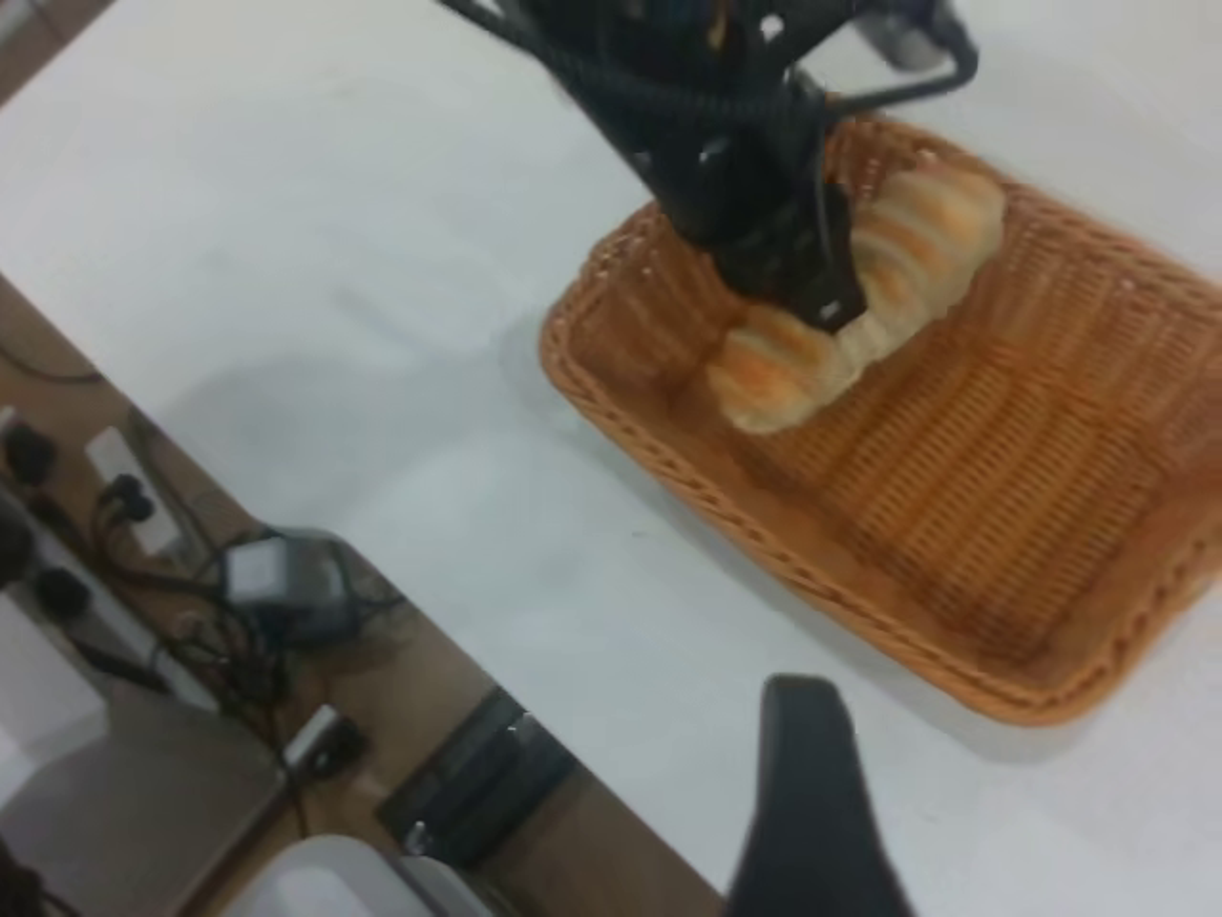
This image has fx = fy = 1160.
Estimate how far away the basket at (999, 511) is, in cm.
53.4
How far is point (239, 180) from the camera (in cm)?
78.4
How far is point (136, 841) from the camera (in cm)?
133.7
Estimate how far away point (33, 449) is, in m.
2.133
